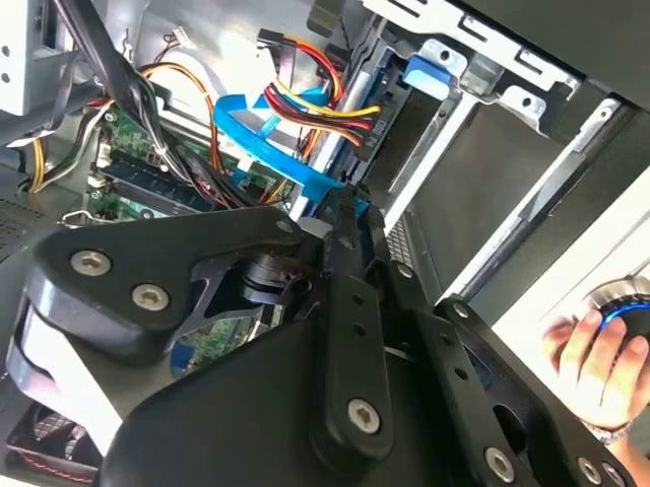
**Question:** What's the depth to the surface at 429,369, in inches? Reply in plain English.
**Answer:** The surface at 429,369 is at a depth of 3.3 in.

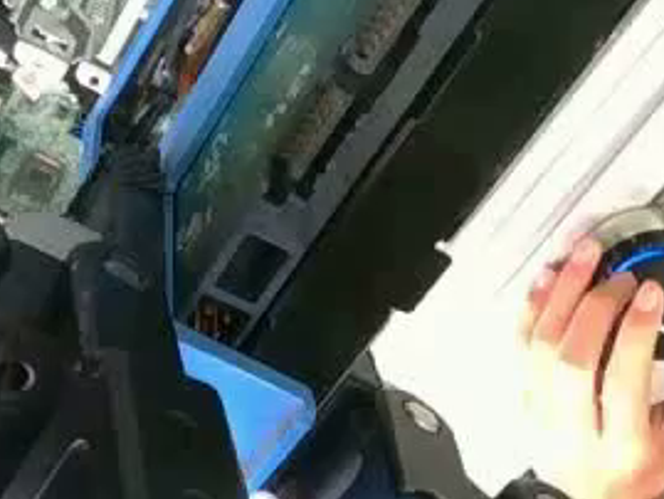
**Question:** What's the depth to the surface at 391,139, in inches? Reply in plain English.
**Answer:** The surface at 391,139 is at a depth of 4.6 in.

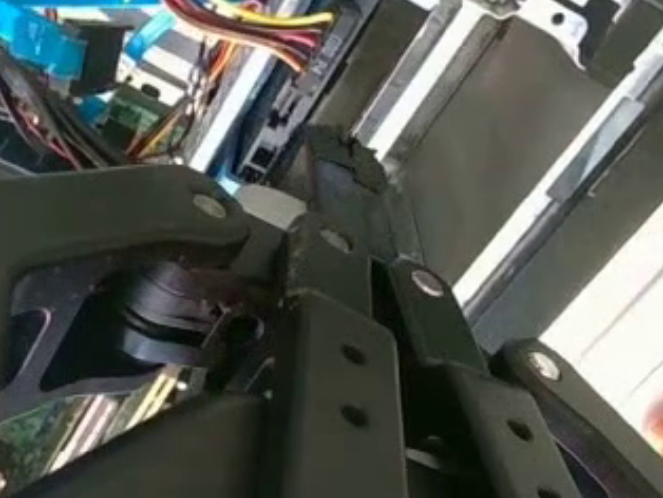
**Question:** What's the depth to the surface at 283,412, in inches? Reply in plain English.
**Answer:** The surface at 283,412 is at a depth of 3.2 in.

